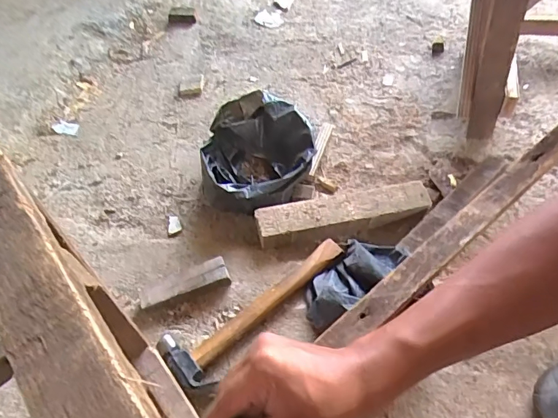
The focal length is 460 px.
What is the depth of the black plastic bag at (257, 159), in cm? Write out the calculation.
Edges: (251, 91), (251, 213)
Physical size across the line of sight ≈ 18.4 cm
Apparent size = 213 - 91 = 122 px
Depth = focal length × physical size / apparent size = 460 × 18.4 / 122 = 69.4 cm
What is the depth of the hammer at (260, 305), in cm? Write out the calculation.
Edges: (161, 356), (342, 250)
Physical size across the line of sight ≈ 25.4 cm
Apparent size = √((342 - 161)² + (356 - 250)²) = 210 px
Depth = focal length × physical size / apparent size = 460 × 25.4 / 210 = 55.6 cm
